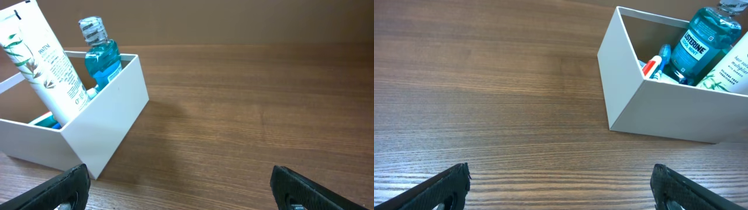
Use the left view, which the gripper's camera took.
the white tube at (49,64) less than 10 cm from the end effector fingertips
No.
